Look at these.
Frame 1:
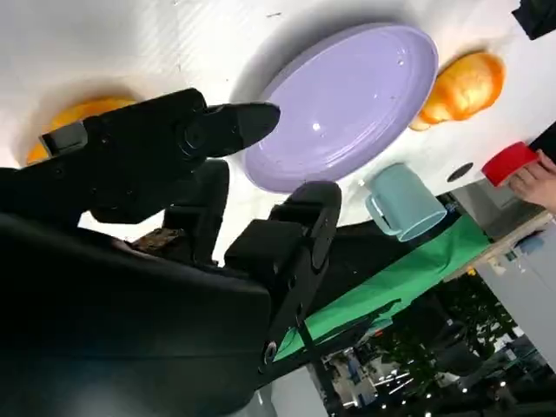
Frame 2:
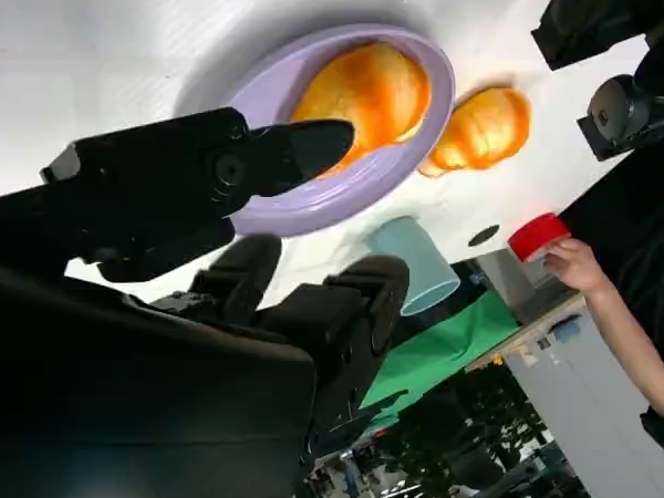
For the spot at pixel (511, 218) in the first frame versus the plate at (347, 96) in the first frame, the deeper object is the spot at pixel (511, 218) in the first frame.
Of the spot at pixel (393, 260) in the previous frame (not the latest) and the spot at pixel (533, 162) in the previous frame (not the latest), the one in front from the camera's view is the spot at pixel (533, 162) in the previous frame (not the latest).
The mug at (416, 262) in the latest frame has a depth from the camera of 472 millimeters.
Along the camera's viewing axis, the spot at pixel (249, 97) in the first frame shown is 261 millimeters out.
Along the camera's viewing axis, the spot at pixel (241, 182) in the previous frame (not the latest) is 355 millimeters out.
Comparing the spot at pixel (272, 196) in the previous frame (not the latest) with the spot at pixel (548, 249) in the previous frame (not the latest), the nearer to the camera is the spot at pixel (272, 196) in the previous frame (not the latest).
